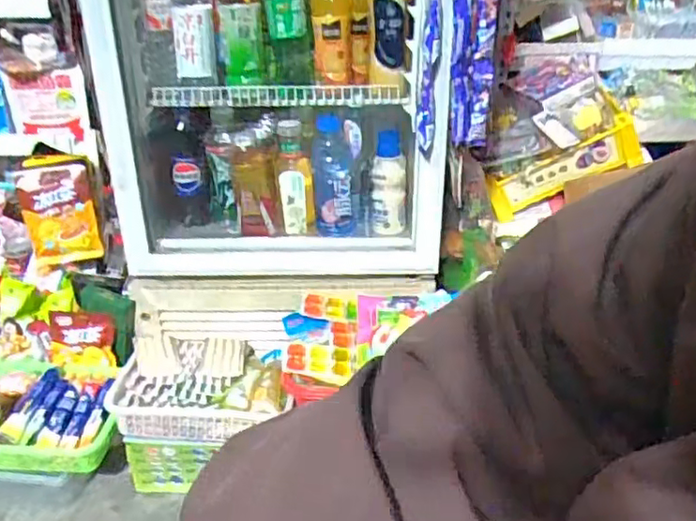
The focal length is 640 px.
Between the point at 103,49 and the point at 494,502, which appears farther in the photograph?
the point at 103,49

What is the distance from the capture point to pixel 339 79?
3.384ft

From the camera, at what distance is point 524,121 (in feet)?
3.740

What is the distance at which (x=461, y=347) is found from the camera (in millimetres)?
304

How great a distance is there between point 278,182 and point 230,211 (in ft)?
0.455

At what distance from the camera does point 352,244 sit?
1.069 meters

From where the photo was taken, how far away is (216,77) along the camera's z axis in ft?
3.300

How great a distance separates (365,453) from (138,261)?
2.731 ft

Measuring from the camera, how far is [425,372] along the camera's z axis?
307mm

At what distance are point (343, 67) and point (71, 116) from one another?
505mm

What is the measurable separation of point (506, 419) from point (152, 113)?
0.891m

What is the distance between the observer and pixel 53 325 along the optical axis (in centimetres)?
106.3

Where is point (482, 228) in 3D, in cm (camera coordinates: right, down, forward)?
(21.1, -5.1, 100.6)

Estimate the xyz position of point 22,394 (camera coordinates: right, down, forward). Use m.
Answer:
(-0.500, 0.206, 0.996)

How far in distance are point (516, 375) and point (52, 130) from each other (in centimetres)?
108.2

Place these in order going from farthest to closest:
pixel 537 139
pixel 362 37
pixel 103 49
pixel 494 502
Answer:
pixel 537 139
pixel 362 37
pixel 103 49
pixel 494 502

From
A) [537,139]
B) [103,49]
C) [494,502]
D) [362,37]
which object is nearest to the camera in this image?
[494,502]

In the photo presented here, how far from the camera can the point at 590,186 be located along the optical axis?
1.214 m

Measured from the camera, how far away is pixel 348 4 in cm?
99.2

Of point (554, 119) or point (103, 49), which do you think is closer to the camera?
point (103, 49)

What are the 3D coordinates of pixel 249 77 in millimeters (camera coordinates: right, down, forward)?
(-152, -281, 993)

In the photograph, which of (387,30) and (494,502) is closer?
(494,502)

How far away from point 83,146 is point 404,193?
0.582 m
